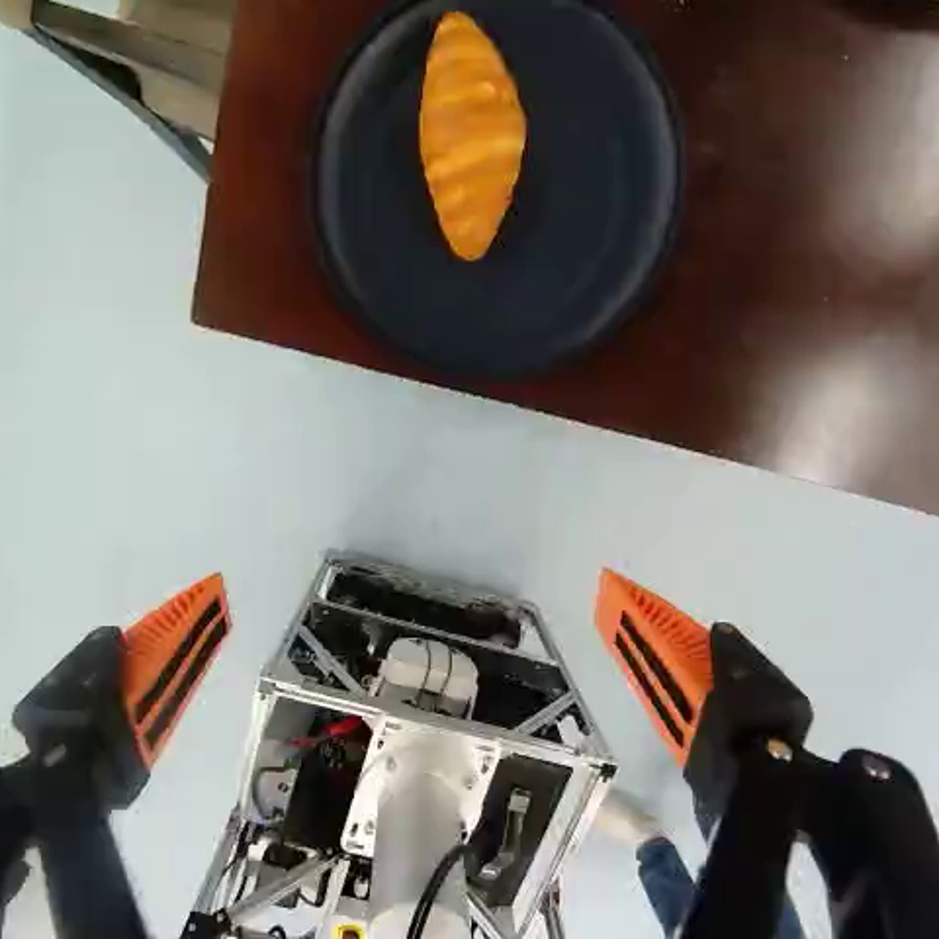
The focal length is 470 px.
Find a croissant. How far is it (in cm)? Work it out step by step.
Pixel: (474, 137)
Endpoints: (419, 135), (525, 135)
Size in the image = 525 - 419 = 106 px
True size ~ 6.8 cm
Distance = focal length * true size / size in the image = 470 * 6.8 / 106 = 30.2 cm
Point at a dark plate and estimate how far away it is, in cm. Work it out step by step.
Pixel: (589, 235)
Endpoints: (312, 189), (679, 189)
Size in the image = 679 - 312 = 367 px
True size ~ 26.0 cm
Distance = focal length * true size / size in the image = 470 * 26.0 / 367 = 33.3 cm
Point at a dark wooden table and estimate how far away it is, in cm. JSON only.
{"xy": [726, 294], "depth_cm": 35.6}
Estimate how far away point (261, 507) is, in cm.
113.2
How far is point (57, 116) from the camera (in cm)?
92.7
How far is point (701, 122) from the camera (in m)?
0.329
